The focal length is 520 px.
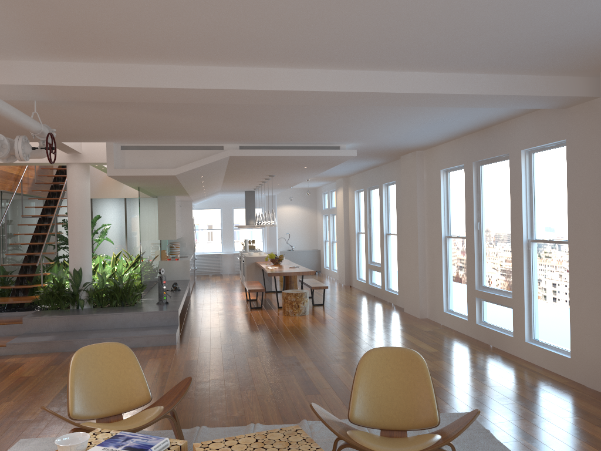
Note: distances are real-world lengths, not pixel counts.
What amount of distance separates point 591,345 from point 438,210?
11.4ft

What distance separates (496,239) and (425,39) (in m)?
3.63

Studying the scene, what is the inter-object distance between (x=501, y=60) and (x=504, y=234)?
2796 mm

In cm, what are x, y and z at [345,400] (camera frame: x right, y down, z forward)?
(40, 155, 462)

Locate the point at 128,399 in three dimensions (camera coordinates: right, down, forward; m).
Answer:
(-1.21, 1.22, 3.66)

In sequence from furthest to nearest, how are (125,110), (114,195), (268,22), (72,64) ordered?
(114,195)
(125,110)
(72,64)
(268,22)

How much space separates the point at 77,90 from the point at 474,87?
10.5 ft

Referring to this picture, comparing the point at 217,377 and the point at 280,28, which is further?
the point at 217,377

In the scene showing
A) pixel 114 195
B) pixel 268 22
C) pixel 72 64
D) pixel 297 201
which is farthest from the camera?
pixel 297 201

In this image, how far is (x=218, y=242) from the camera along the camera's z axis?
1701 cm

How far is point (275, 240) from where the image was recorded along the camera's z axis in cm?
1715

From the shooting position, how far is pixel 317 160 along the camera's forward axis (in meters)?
7.88

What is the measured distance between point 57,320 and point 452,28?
20.9ft

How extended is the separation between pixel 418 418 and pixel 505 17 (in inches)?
98.6

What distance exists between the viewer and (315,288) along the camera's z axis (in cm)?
979

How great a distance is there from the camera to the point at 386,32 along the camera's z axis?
3.36 metres

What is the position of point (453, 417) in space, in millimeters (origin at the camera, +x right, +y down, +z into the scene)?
(1219, 1527, 4135)

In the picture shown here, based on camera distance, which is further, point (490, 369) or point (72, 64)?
point (490, 369)

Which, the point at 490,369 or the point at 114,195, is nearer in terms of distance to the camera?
the point at 490,369

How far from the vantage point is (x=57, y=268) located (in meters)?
9.74

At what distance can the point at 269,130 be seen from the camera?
628 centimetres

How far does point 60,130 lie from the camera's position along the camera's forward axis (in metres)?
5.94

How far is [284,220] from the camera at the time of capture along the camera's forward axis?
54.9 ft
